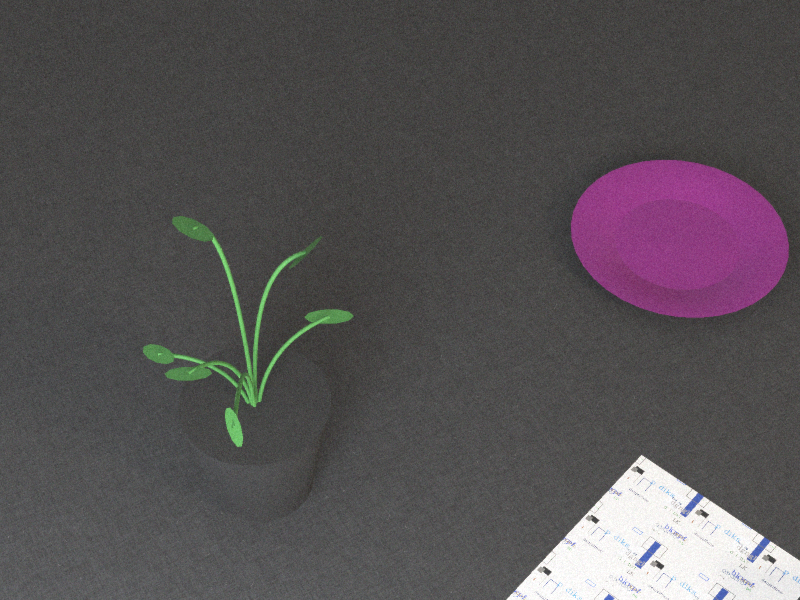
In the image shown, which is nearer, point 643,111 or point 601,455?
point 601,455

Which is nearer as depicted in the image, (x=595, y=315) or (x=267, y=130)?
(x=595, y=315)

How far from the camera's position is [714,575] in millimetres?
1414

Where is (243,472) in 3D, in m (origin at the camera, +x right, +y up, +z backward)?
(-0.146, -0.161, -1.349)

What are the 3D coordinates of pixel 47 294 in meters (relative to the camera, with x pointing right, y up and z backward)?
(-0.400, 0.006, -1.643)

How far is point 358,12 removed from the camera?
1.981m

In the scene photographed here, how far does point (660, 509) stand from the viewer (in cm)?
146.2

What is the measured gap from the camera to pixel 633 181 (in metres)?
1.752

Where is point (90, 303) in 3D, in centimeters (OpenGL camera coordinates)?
(-35.0, -0.4, -163.5)

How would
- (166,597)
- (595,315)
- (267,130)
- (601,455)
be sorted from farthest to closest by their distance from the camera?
(267,130), (595,315), (601,455), (166,597)

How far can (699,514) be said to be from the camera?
1.459m

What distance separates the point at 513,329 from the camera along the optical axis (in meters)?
1.615

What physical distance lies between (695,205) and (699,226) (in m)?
0.035

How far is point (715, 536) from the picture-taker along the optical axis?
1442mm

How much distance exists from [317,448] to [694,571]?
0.389m

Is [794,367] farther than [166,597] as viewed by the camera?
Yes

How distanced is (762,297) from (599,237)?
0.200 metres

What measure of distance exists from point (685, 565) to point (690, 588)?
25 millimetres

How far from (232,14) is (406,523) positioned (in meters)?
0.842

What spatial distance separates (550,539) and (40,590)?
0.500m

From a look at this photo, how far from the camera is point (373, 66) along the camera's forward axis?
190.7cm

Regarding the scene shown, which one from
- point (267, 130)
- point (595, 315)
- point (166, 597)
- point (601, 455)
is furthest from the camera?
point (267, 130)

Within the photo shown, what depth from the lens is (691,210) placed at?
173.4 cm
